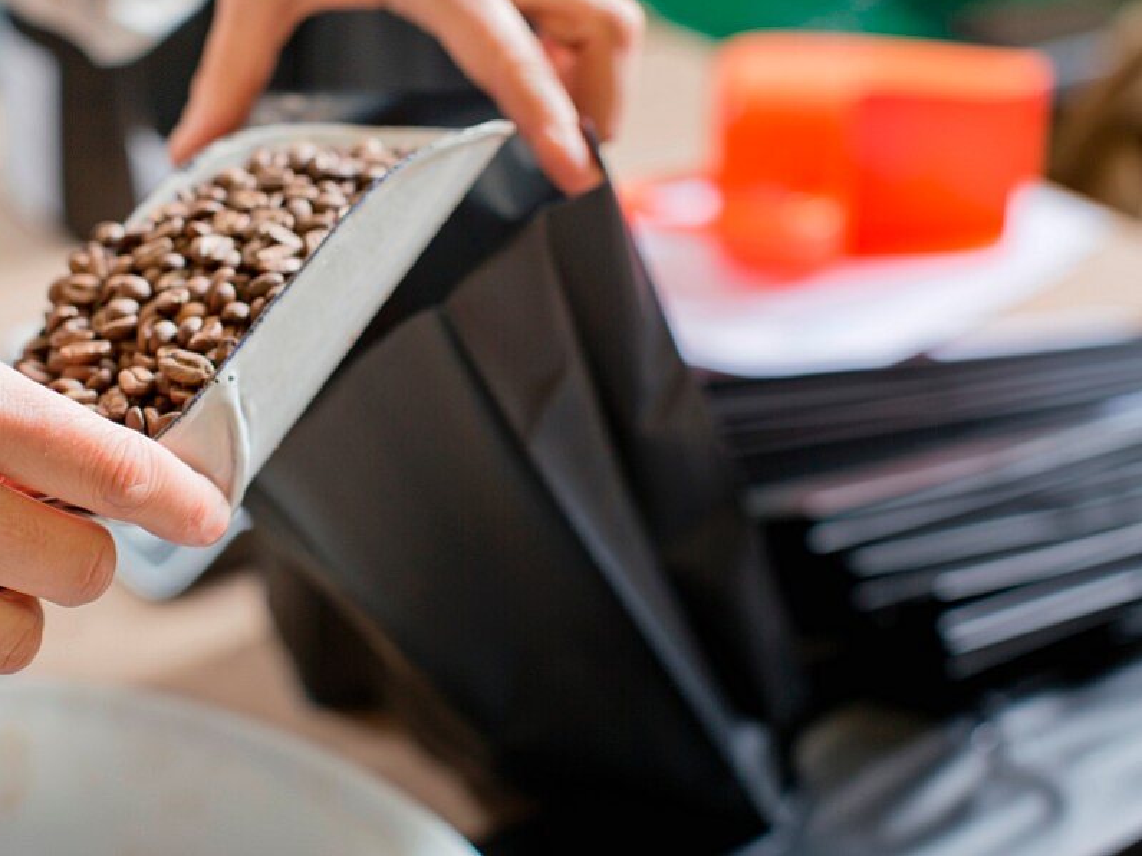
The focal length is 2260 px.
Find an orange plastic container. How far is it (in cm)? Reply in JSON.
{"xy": [872, 145], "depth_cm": 130.0}
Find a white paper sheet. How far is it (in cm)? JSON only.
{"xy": [861, 293], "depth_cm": 128.3}
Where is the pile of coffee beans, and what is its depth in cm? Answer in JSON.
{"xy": [191, 279], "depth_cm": 72.7}
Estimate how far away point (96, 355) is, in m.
0.714
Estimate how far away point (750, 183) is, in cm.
133.7
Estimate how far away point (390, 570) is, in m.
0.802
